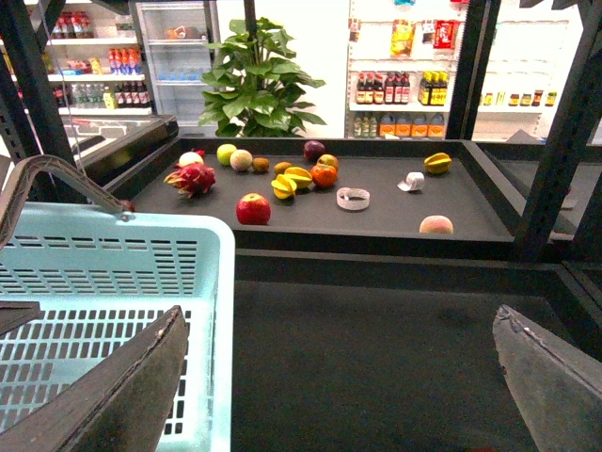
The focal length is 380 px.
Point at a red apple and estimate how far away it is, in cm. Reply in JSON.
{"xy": [251, 208], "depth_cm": 98.3}
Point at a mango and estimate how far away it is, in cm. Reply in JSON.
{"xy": [226, 153], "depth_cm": 136.0}
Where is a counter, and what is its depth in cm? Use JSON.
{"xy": [470, 202], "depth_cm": 111.1}
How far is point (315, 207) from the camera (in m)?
1.10
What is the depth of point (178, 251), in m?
0.46
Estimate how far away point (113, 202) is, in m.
0.41
